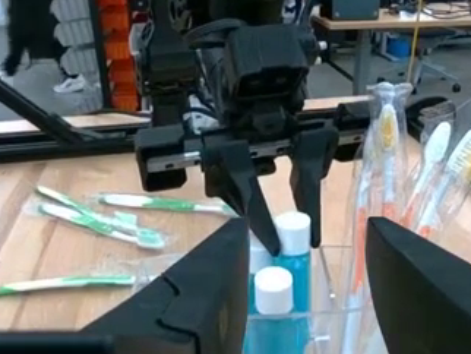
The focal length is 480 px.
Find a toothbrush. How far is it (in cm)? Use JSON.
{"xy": [465, 161], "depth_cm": 28.9}
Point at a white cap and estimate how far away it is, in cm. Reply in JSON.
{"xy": [274, 277], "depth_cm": 28.2}
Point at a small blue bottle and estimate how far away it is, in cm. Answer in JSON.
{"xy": [277, 332], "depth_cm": 28.4}
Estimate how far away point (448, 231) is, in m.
0.489
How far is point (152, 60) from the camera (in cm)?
62.6
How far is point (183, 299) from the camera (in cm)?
6.7
